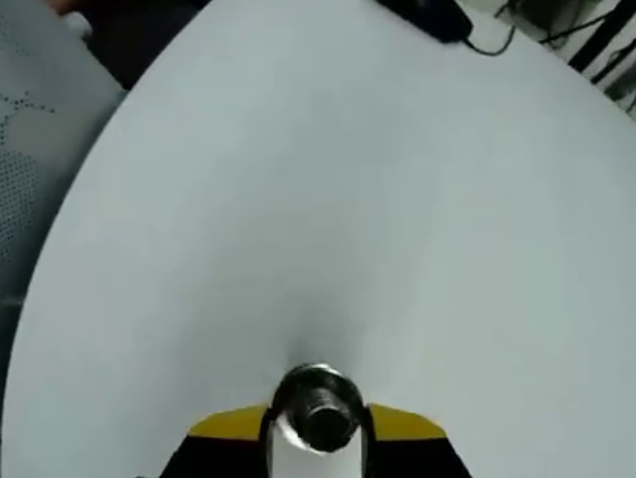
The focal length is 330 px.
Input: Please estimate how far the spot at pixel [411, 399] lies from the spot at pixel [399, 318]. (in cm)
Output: 4.6
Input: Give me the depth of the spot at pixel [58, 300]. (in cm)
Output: 15.7
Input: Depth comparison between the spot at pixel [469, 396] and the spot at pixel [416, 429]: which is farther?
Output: spot at pixel [469, 396]
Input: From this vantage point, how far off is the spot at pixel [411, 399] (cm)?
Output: 15.9
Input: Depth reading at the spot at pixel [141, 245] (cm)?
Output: 17.2
